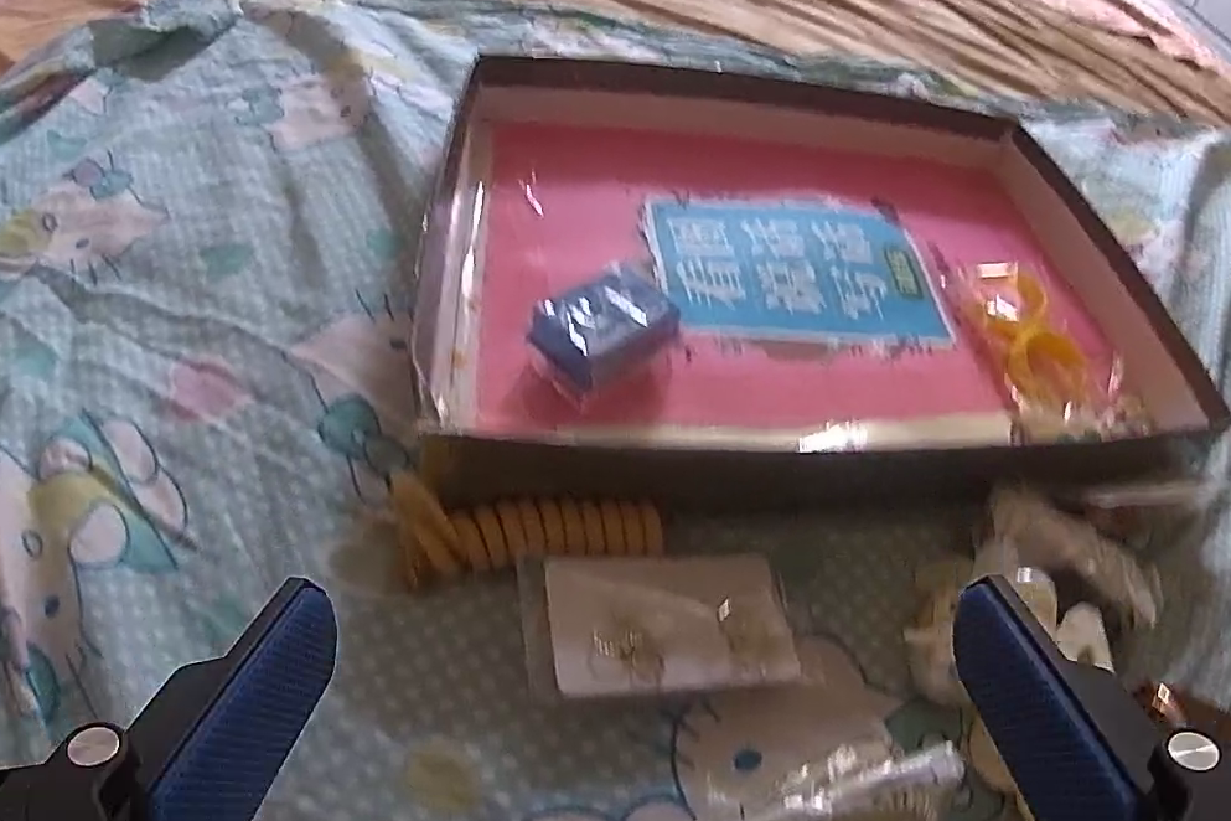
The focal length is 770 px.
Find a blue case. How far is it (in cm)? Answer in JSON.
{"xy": [598, 328], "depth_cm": 23.9}
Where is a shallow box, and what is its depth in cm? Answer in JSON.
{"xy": [1125, 266], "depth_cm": 30.9}
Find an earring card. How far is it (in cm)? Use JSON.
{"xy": [666, 638], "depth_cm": 18.6}
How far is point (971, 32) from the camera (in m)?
0.568
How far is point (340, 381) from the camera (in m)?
0.239
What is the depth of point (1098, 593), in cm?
20.5
